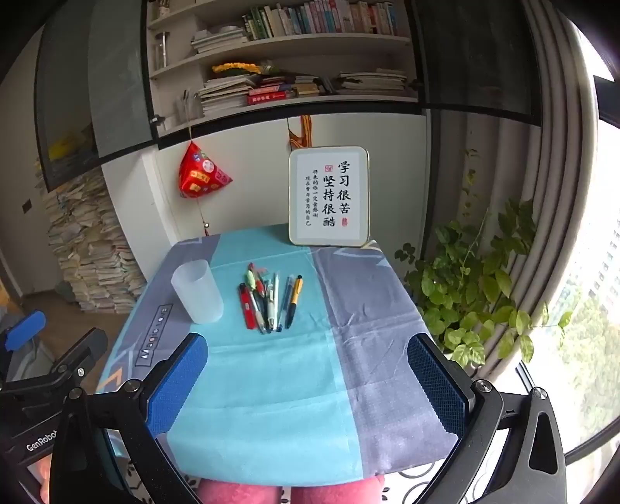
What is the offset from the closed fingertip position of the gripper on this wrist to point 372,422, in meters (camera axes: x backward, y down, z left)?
(-0.101, 0.150, -0.075)

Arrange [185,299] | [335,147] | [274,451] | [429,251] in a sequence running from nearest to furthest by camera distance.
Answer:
[274,451] → [185,299] → [335,147] → [429,251]

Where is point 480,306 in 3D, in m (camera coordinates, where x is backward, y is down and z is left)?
(-0.555, 0.120, -0.501)

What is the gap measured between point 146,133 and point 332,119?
0.688 metres

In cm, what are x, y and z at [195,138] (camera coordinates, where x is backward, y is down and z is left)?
(-69.3, -44.7, 40.1)

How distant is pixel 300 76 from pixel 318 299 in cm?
90.4

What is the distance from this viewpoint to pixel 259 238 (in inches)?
25.13

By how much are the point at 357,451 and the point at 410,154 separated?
91.6 cm

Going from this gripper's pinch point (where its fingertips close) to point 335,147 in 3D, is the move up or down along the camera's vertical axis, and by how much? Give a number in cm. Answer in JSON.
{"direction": "up", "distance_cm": 31.4}

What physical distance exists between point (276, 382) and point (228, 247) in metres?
0.424

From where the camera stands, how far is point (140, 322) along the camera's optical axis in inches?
15.72

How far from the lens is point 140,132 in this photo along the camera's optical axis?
621 millimetres

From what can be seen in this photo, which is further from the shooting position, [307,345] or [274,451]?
[307,345]

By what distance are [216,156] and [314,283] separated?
1.987 ft

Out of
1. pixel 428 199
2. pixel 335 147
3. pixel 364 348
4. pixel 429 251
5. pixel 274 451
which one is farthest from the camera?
pixel 429 251

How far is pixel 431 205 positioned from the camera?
2.979ft

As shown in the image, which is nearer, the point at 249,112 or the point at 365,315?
the point at 365,315

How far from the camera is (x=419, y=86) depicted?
62.7 cm

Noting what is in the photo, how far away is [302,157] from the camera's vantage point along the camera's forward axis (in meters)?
0.537

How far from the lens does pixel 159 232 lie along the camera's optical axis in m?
0.820

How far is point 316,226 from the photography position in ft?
1.833

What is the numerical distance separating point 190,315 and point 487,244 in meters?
0.805

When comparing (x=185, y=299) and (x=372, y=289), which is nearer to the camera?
(x=185, y=299)

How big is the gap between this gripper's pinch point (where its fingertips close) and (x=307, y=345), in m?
0.228

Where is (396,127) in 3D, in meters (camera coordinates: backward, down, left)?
(-0.721, -0.497, -0.322)

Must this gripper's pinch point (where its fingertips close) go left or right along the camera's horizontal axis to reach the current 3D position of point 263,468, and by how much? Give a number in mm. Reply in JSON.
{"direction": "left", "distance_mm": 52}

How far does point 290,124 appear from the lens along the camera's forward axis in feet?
2.317
